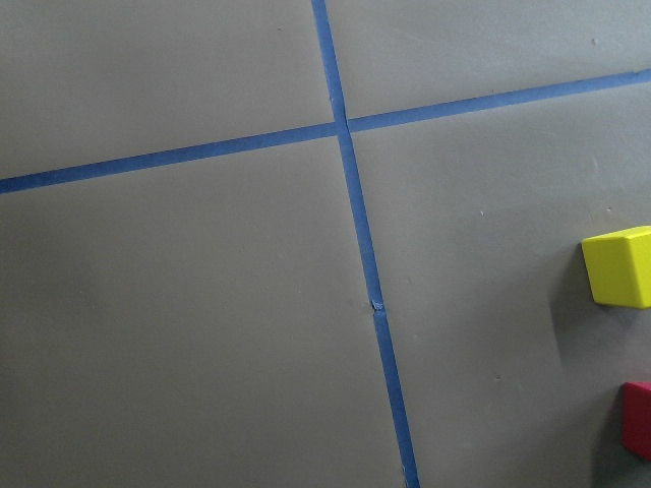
What is the distance between the camera and the surface at (244, 180)? Tell me briefly.
Estimated at 0.338 metres.
What is the distance between the camera and the surface at (182, 36)? Tell me briefly.
Estimated at 0.337 metres.
What is the distance between the camera and the surface at (47, 299)? Tell me briefly.
Estimated at 0.324 metres.
